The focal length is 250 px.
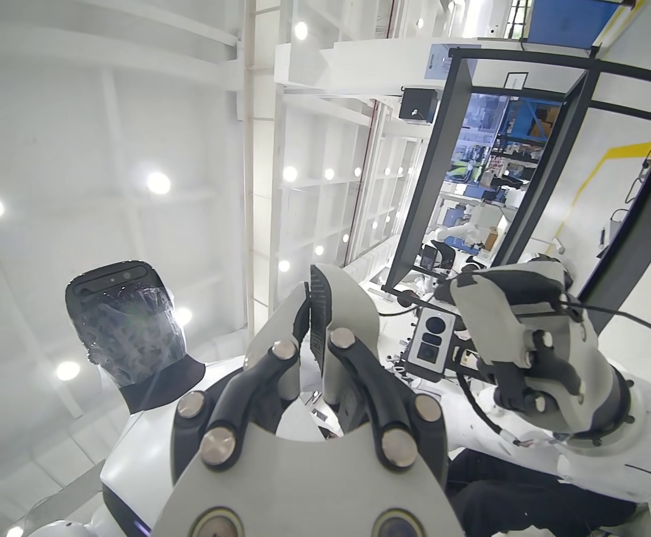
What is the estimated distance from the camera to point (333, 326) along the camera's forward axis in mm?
94

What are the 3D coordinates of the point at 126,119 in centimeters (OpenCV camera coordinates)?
(-174.7, -130.2, 208.8)

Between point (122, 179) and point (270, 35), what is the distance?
7.329 ft

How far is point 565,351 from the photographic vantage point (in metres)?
0.13

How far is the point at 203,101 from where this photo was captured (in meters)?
2.55

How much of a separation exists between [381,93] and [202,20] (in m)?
2.20

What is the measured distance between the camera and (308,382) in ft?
1.55

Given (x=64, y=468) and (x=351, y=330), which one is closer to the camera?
(x=351, y=330)

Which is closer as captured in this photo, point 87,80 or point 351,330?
point 351,330

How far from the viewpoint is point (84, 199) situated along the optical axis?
1.99 metres

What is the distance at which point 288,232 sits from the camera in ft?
12.28

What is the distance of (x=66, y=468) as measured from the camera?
6.640 feet

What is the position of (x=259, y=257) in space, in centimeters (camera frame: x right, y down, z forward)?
(-84.9, -8.6, 335.9)

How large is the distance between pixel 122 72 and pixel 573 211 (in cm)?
420.3

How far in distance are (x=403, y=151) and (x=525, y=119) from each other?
87.87 inches

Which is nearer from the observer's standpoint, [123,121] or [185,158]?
[123,121]

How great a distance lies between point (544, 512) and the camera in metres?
0.60
